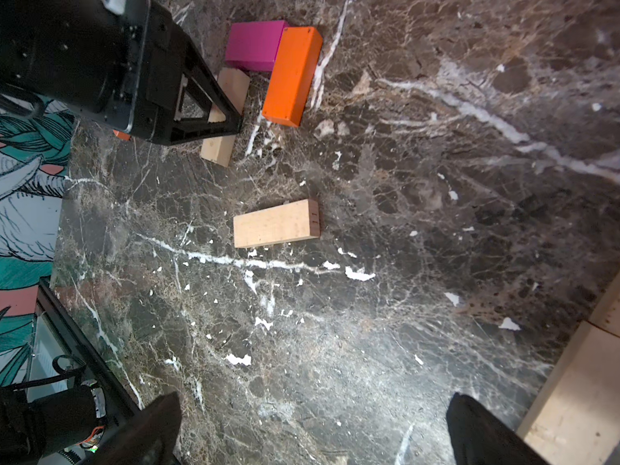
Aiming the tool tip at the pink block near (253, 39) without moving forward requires 48 mm to the left and 132 mm up.
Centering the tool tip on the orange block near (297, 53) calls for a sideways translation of 12 mm to the left.
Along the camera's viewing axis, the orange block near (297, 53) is 199 mm out.
